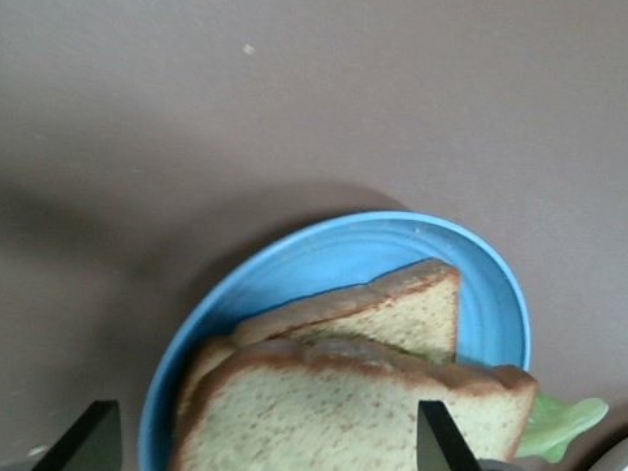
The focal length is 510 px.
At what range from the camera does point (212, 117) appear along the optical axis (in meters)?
0.193

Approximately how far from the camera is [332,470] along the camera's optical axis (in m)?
0.214

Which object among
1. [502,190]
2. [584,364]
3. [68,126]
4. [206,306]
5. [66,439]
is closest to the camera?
[66,439]

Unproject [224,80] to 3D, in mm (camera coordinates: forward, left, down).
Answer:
(190, 34, -59)

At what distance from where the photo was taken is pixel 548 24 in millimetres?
236

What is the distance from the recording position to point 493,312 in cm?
26.5

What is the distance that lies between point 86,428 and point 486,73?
0.701 feet

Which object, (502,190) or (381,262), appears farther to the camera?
(502,190)

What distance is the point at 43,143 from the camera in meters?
0.174

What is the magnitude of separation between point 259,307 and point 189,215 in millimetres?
51

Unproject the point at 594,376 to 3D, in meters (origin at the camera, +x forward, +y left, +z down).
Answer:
(0.342, -0.188, 0.094)

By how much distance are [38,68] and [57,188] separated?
0.137 feet

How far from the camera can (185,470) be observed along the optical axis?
19.9 centimetres

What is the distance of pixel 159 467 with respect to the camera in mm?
218

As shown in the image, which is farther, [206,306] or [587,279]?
[587,279]

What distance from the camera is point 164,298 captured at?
0.689ft

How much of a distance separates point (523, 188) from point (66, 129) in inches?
8.52

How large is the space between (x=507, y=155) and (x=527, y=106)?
25 millimetres

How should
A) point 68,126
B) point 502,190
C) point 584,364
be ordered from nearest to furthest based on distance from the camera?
point 68,126
point 502,190
point 584,364

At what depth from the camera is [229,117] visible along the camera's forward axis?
19.5 cm

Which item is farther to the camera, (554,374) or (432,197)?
(554,374)

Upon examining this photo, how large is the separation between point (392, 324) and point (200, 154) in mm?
115

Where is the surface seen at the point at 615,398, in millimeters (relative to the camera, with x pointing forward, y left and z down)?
(360, -212, 115)
